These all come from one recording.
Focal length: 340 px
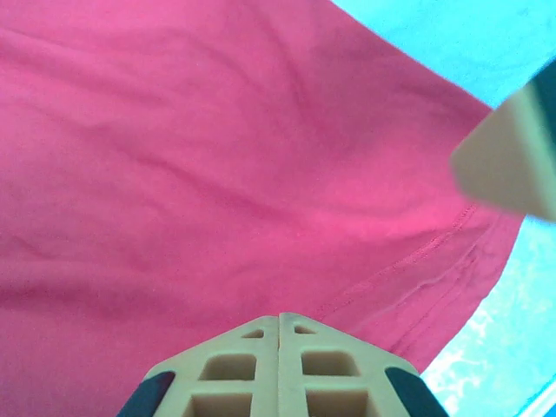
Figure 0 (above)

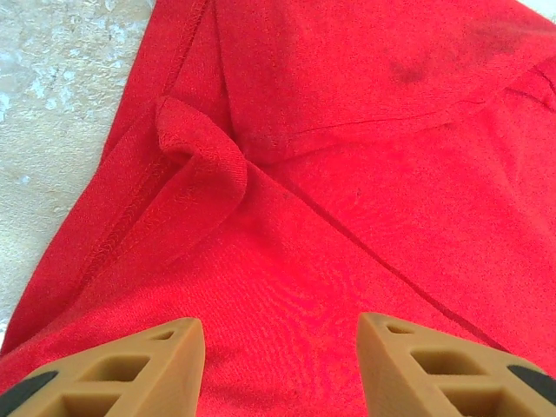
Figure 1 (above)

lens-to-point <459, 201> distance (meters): 0.18
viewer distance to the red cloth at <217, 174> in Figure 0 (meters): 0.22
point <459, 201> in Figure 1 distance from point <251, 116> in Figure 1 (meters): 0.12
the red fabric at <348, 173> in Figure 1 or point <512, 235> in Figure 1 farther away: point <512, 235> in Figure 1
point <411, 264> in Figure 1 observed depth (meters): 0.18
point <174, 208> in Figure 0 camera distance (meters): 0.21
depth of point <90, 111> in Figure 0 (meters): 0.22
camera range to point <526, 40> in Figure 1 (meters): 0.16
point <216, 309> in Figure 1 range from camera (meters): 0.14
